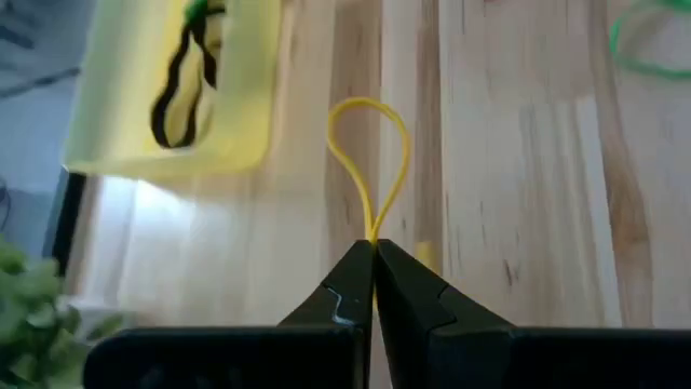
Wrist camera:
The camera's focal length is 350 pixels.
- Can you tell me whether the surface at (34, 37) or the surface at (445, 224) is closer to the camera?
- The surface at (445, 224).
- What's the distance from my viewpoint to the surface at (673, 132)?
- About 17.2 centimeters.
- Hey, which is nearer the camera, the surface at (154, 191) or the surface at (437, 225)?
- The surface at (437, 225).
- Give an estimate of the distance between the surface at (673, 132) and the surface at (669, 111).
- About 1.1 centimeters.
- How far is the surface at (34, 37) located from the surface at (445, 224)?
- About 353.7 centimeters.
